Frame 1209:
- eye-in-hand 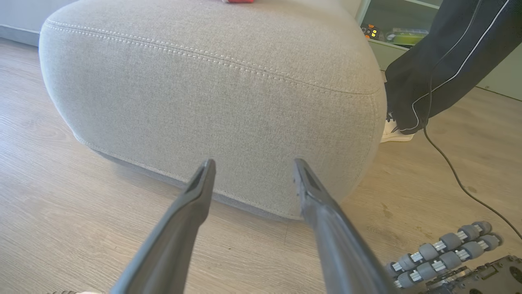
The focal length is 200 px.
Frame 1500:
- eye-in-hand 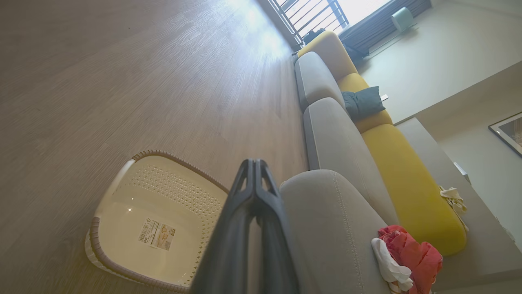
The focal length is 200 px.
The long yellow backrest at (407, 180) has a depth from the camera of 138.9 centimetres.
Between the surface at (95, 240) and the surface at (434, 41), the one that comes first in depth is the surface at (95, 240).
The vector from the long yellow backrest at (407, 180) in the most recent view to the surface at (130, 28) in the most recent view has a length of 181.2 centimetres.
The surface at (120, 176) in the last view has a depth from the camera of 33.4 centimetres.
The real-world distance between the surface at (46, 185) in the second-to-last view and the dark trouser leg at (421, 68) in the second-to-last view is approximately 104.6 centimetres.
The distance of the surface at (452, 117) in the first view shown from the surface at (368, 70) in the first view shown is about 117.1 centimetres.
